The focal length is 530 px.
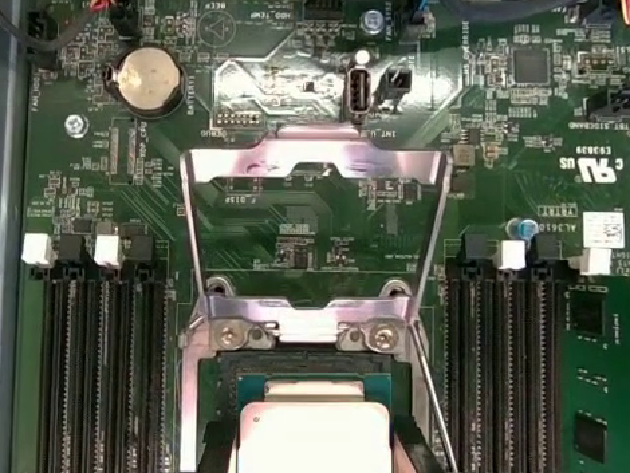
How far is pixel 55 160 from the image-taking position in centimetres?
16.4

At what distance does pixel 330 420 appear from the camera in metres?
0.15

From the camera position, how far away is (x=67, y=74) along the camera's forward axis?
165 mm

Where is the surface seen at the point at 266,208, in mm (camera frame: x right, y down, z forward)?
(-16, -9, 167)

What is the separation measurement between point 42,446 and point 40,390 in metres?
0.02

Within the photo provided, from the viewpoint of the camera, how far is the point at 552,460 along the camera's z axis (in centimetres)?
16.4

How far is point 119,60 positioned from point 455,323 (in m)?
0.13

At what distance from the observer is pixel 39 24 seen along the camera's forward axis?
15.7 centimetres

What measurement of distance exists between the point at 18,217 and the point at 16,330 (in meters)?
0.04

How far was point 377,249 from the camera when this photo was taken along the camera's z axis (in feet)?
0.55

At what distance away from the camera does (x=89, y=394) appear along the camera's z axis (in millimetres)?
159

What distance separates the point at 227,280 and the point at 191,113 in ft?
0.18

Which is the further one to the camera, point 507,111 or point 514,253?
point 507,111

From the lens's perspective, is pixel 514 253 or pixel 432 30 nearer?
pixel 514 253

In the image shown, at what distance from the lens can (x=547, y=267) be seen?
15.6 centimetres

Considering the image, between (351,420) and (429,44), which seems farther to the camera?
(429,44)

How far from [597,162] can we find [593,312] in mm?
52

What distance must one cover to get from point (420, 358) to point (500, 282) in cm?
3.4

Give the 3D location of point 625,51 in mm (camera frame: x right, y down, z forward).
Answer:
(101, -60, 177)

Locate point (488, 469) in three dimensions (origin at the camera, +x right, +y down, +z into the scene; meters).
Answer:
(0.052, 0.070, 0.165)

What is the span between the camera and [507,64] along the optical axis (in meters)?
0.17
